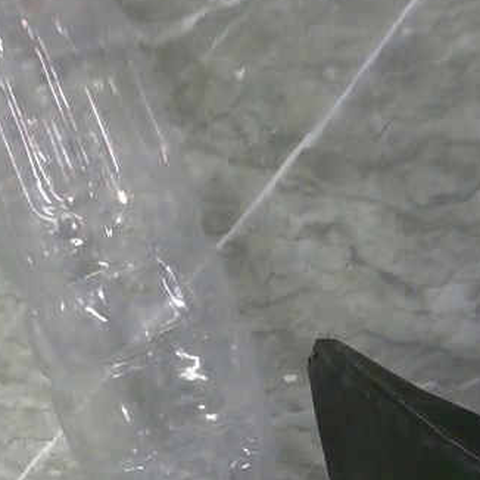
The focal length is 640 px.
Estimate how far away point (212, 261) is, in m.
0.23
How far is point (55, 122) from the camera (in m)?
0.23
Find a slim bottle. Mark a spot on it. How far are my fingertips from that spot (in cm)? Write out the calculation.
Where the fingertips would meet: pixel (120, 349), depth ≈ 14.9 cm
Slim bottle: pixel (140, 337), depth ≈ 23.3 cm
Ahead = object depth − fingertip depth = 23.3 − 14.9 = 8.4 cm
Right of the fingertips ≈ 0.4 cm
Down from the fingertips ≈ 0.6 cm
Straight-line distance = √(ahead² + right² + down²) = √(8.4² + 0.4² + 0.6²) = 8.4 cm
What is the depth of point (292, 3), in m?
0.22
